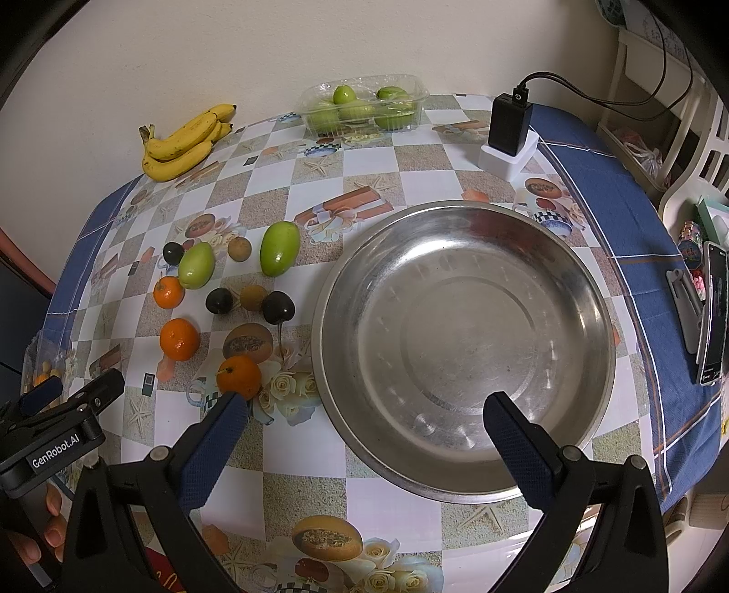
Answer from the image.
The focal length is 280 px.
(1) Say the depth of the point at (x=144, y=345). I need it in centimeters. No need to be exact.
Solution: 25 cm
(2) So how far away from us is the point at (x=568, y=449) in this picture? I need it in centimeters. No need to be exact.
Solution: 6 cm
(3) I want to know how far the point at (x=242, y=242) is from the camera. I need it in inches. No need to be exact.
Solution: 10 in
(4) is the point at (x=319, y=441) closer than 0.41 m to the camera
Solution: yes
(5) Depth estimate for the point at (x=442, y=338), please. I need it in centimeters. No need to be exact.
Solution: 21 cm
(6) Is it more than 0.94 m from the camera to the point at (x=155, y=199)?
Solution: no
